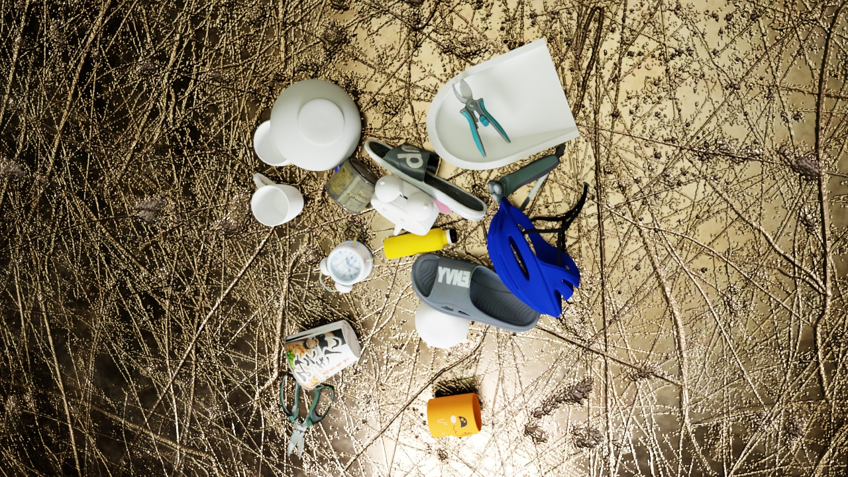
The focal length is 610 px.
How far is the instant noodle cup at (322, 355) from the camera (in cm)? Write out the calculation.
Endpoints: (288, 366), (358, 340)
Physical span ≈ 15.4 cm
Span in the image = √((358 - 288)² + (366 - 340)²) = 75 px
Distance from the camera = focal length × physical span / span in the image = 610 × 15.4 / 75 = 125.3 cm
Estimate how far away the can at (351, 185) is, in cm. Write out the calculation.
Endpoints: (365, 164), (338, 204)
Physical span ≈ 9.6 cm
Span in the image = √((365 - 338)² + (204 - 164)²) = 48 px
Distance from the camera = focal length × physical span / span in the image = 610 × 9.6 / 48 = 122.0 cm
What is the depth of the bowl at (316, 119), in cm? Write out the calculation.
Endpoints: (316, 79), (316, 171)
Physical span ≈ 17.6 cm
Span in the image = 171 - 79 = 92 px
Distance from the camera = focal length × physical span / span in the image = 610 × 17.6 / 92 = 116.7 cm
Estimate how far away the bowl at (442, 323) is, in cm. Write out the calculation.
Endpoints: (414, 321), (467, 340)
Physical span ≈ 11.2 cm
Span in the image = √((467 - 414)² + (340 - 321)²) = 56 px
Distance from the camera = focal length × physical span / span in the image = 610 × 11.2 / 56 = 122.0 cm
